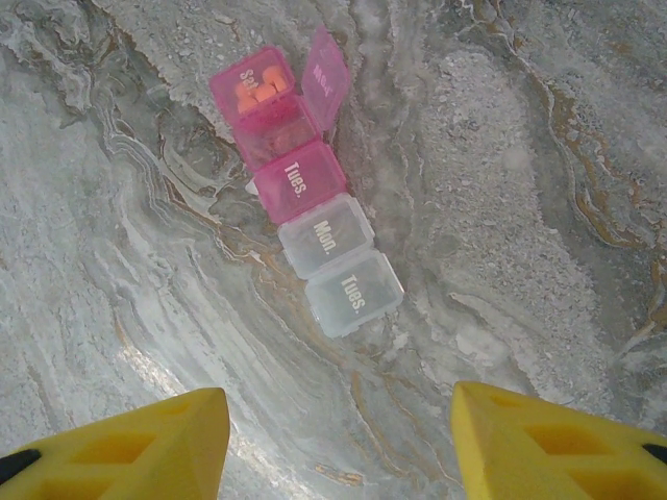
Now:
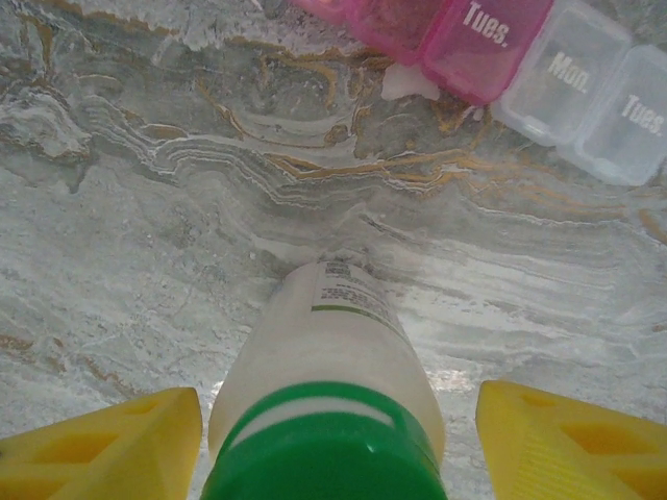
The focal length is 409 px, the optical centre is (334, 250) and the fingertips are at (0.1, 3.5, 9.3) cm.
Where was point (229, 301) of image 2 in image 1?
[85, 243]
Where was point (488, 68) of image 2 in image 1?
[284, 203]
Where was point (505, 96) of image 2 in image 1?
[285, 226]
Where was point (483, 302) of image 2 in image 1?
[219, 356]
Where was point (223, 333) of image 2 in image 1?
[68, 259]
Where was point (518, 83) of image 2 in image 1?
[295, 223]
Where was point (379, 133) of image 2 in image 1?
[230, 207]
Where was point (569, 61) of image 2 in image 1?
[328, 229]
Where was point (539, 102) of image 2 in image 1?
[301, 242]
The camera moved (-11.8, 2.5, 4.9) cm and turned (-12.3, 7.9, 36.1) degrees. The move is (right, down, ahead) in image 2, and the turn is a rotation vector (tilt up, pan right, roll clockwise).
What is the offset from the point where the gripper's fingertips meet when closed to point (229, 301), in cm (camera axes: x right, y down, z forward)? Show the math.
Match in image 1: (85, 243)
Lens distortion: small
With the camera's turn undone = (85, 243) rotated by (12.3, -7.9, -36.1) degrees = (30, 335)
Disparity in x = 30 - 229 = -199 px
Pixels from centre = 30 - 334 = -304 px
Depth = (focal length * move right - pixels from centre * move ahead) / disparity = (409 * (-11.8) - (-304) * 4.9) / (-199) = (-4826.2 - (-1489.6)) / (-199) = -3336.6 / (-199) = 16.8 cm
Right of the camera = (x - centre x) * depth / focal length = (229 - 334) * 16.8 / 409 = -4.3 cm
Down from the camera = (y - centre y) * depth / focal length = (301 - 250) * 16.8 / 409 = 2.1 cm
From the fingertips = (right, down, depth) - fingertips = (-4.3, 2.1, 16.8) - (0.1, 3.5, 9.3) = (-4.4, -1.4, 7.5) cm
Between the fingers? no
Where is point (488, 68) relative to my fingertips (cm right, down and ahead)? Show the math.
Match in image 1: (284, 203)
Lens distortion: small
With the camera's turn undone = (284, 203) rotated by (12.3, -7.9, -36.1) degrees = (178, 174)
Disparity in x = 178 - 488 = -310 px
Pixels from centre = 178 - 334 = -156 px
Depth = (focal length * move right - pixels from centre * move ahead) / disparity = (409 * (-11.8) - (-156) * 4.9) / (-310) = (-4826.2 - (-764.4)) / (-310) = -4061.8 / (-310) = 13.1 cm
Right of the camera = (x - centre x) * depth / focal length = (488 - 334) * 13.1 / 409 = 4.9 cm
Down from the camera = (y - centre y) * depth / focal length = (68 - 250) * 13.1 / 409 = -5.8 cm
From the fingertips = (right, down, depth) - fingertips = (4.9, -5.8, 13.1) - (0.1, 3.5, 9.3) = (4.8, -9.3, 3.8) cm
Between the fingers? no
